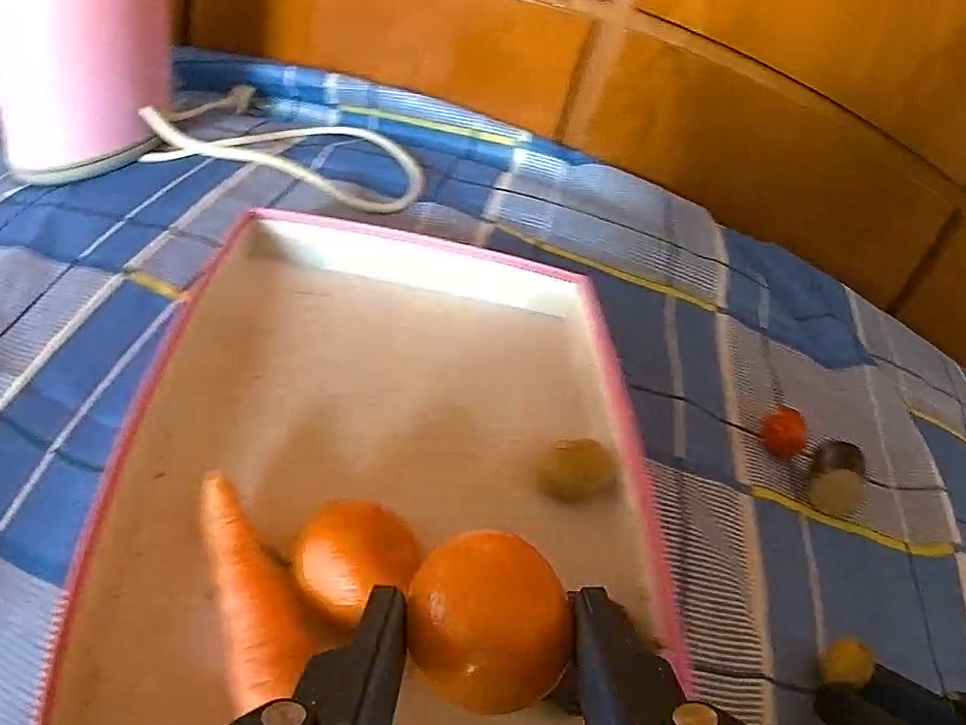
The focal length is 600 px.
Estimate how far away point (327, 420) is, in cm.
23.8
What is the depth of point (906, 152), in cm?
39.7
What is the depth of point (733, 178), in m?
0.463
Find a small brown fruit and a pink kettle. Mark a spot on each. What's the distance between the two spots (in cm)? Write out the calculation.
Small brown fruit: at (576, 471), depth ≈ 23.5 cm
Pink kettle: at (79, 14), depth ≈ 23.8 cm
Offset across the image ≈ 41.3 cm
Depth offset = 23.8 - 23.5 = 0.3 cm
Total distance = √(offset across the image² + depth offset²) = √(41.3² + 0.3²) = 41.3 cm
